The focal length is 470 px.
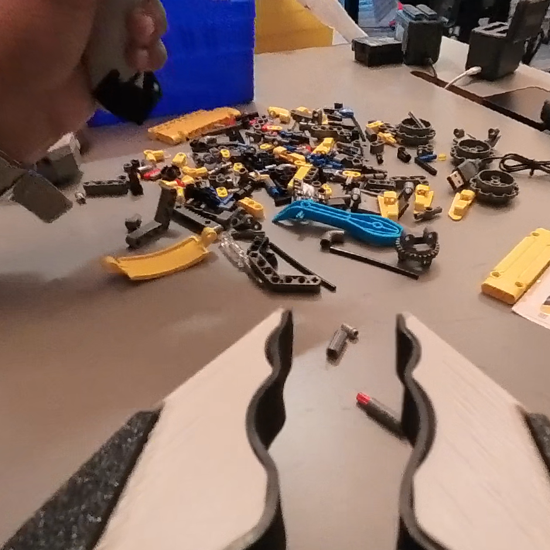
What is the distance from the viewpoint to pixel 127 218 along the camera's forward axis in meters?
0.367

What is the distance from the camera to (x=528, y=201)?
1.241 feet

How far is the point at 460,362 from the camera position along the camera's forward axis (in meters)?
0.102

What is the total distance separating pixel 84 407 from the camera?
0.237 m

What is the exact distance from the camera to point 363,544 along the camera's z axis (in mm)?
167

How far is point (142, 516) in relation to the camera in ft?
0.233

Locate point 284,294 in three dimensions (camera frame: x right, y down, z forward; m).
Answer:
(0.008, 0.015, 0.298)

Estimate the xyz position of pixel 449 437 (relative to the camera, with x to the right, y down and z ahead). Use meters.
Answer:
(0.032, 0.030, 0.080)

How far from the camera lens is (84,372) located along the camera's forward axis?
0.838 ft

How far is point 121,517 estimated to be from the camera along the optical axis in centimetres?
7.1

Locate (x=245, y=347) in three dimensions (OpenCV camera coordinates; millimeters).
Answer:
(-7, 18, 116)

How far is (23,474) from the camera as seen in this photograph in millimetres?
209
